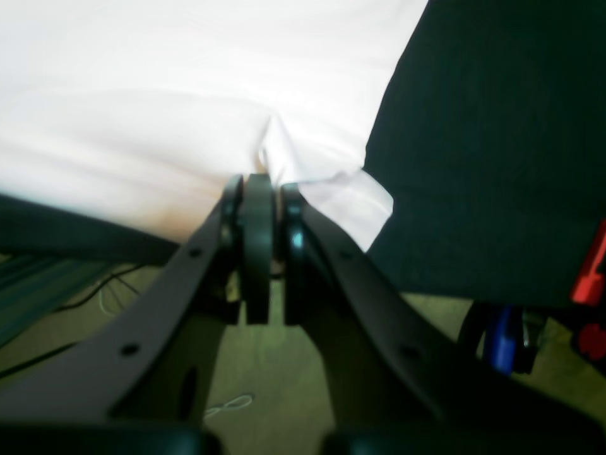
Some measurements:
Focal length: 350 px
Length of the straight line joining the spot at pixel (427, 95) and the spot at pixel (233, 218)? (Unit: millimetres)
That's roughly 162 millimetres.

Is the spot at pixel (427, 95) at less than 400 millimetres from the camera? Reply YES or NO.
YES

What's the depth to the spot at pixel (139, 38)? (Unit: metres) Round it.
Maybe 0.19 metres.

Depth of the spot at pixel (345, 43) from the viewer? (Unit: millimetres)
Estimated at 199 millimetres.

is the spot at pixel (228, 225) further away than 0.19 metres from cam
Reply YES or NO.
NO

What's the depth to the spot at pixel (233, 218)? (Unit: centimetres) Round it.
The depth is 10 centimetres.

